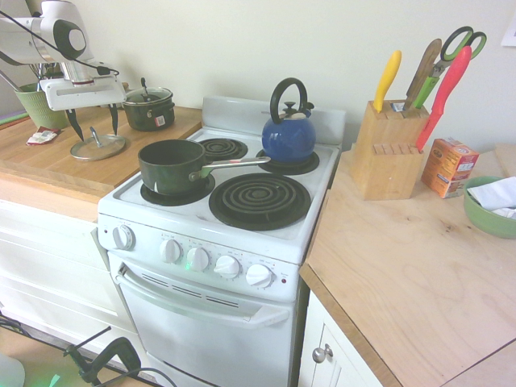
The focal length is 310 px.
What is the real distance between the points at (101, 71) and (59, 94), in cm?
13.1
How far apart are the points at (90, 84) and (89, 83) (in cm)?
0.5
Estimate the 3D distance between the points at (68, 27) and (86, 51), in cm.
10.5
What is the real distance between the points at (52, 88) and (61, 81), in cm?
3.1
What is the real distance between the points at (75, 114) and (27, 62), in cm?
17.2
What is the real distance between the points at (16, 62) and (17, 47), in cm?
4.7
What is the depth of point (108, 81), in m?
0.86
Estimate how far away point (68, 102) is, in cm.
85.1
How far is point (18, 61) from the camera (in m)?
0.72
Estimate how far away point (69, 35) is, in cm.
70.7
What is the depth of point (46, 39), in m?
0.68
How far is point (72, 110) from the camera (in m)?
0.87
